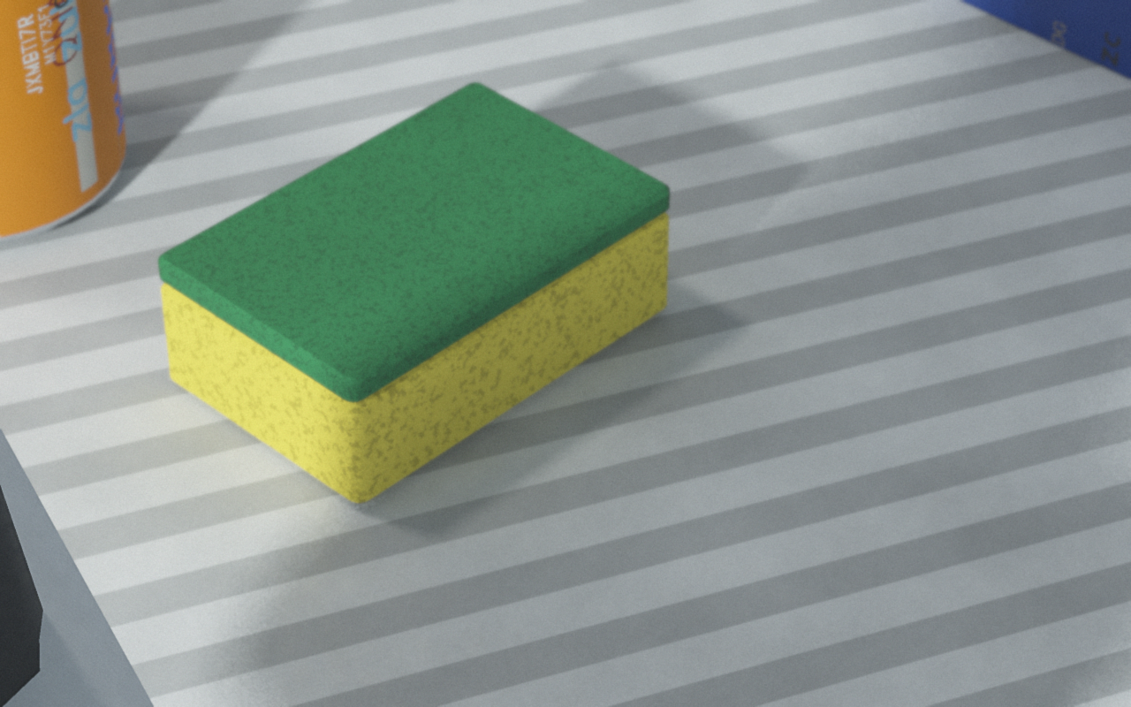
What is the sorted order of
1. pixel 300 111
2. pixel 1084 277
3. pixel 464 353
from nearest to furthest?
1. pixel 464 353
2. pixel 1084 277
3. pixel 300 111

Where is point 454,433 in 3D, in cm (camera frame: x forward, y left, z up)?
(56.7, 2.2, -1.6)

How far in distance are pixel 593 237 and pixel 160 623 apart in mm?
115

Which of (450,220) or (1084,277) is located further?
(1084,277)

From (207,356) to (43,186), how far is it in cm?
7.0

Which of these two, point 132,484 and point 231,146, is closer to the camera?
point 132,484

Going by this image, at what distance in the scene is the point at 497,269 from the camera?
0.563 m

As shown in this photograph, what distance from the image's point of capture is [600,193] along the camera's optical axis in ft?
1.913

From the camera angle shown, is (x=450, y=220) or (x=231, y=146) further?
(x=231, y=146)

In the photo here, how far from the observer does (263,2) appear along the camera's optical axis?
27.57 inches

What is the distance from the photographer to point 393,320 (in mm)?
551

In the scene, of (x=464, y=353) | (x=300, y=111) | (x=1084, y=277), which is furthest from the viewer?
(x=300, y=111)

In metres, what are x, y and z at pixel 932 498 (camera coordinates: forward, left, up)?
(0.559, -0.071, -0.028)

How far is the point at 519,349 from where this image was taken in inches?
22.45

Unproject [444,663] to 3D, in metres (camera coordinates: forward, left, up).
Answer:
(0.524, 0.022, -0.056)

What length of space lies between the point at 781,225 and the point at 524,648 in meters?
0.141

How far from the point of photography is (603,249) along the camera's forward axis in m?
0.576

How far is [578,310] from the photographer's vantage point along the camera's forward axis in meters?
0.579

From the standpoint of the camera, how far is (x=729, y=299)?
0.608 m

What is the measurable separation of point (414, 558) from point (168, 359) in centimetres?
7.3

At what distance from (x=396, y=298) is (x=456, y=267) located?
15 mm

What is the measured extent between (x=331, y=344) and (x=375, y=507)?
34mm

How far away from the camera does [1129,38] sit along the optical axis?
66.7 cm
